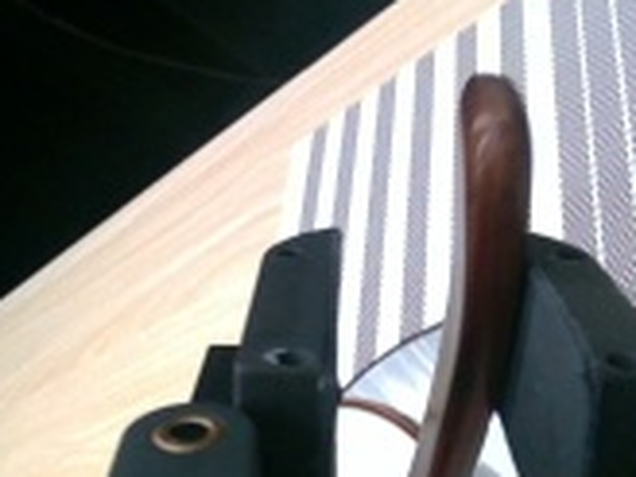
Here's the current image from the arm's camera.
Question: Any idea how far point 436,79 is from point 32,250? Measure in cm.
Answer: That's roughly 126.5 centimetres.

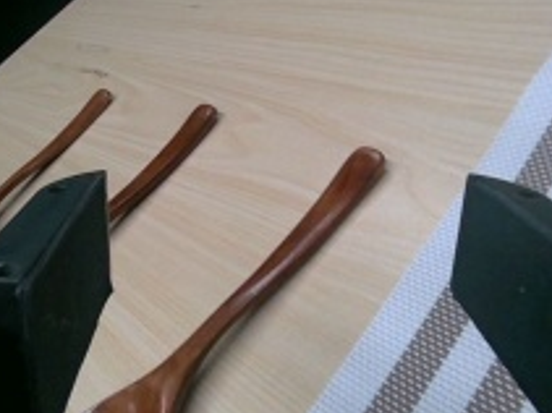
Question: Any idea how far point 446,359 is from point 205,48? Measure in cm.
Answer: That's roughly 25.7 centimetres.

